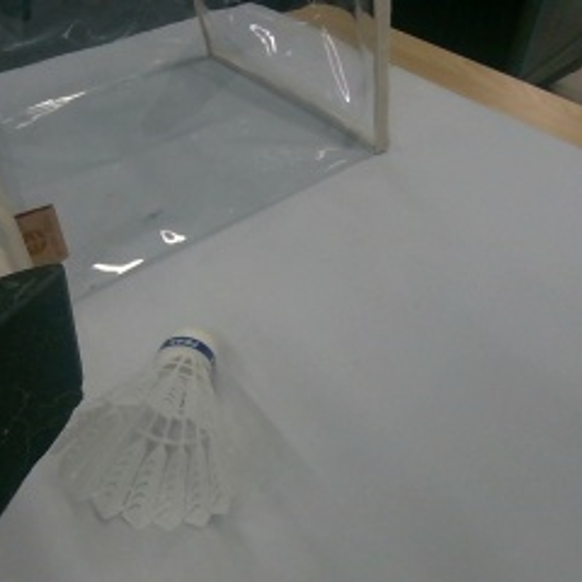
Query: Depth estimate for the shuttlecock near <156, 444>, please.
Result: I'd say 8.5 inches.
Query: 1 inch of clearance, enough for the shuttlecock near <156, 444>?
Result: no
